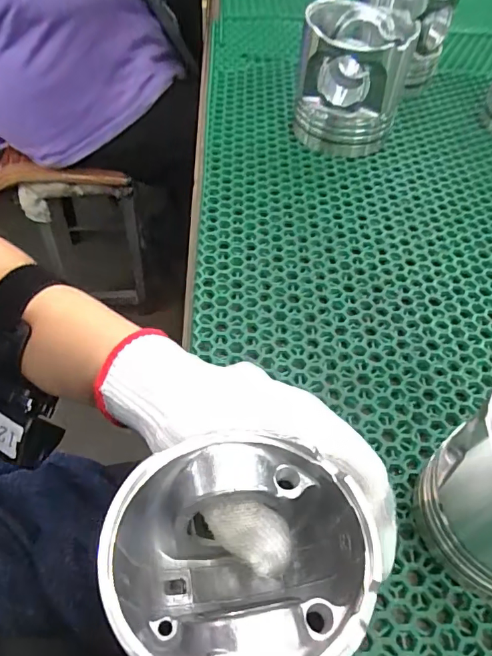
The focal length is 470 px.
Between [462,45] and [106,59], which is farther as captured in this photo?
[106,59]

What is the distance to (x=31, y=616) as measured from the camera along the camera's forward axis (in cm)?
29.6

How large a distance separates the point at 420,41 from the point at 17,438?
0.517 metres

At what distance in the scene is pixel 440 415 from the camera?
0.285m

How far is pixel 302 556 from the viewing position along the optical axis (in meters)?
0.193

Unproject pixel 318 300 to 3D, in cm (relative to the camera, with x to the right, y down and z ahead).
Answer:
(5.3, -1.4, 34.8)

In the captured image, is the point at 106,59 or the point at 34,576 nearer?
the point at 34,576

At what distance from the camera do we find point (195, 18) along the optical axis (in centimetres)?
107.7

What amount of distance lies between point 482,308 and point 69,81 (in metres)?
0.770

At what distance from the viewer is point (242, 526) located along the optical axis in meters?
0.170

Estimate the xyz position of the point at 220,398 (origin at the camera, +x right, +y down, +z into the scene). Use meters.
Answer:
(-0.012, 0.037, 0.222)

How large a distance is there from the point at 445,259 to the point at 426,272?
25 mm

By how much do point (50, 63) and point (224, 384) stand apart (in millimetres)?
791

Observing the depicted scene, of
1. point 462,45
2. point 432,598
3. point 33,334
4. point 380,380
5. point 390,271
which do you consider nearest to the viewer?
point 432,598

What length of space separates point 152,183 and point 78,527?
860mm

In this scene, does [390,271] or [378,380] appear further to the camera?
[390,271]

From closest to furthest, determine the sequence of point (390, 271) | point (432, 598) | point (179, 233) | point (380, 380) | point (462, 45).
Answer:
point (432, 598)
point (380, 380)
point (390, 271)
point (462, 45)
point (179, 233)

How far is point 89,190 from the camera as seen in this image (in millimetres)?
965

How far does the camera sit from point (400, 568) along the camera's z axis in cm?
22.2

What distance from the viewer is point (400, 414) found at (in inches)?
11.28

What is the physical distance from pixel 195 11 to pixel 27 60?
1.320ft

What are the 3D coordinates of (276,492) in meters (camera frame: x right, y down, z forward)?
(0.012, 0.067, 0.175)

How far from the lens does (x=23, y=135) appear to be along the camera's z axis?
900 mm
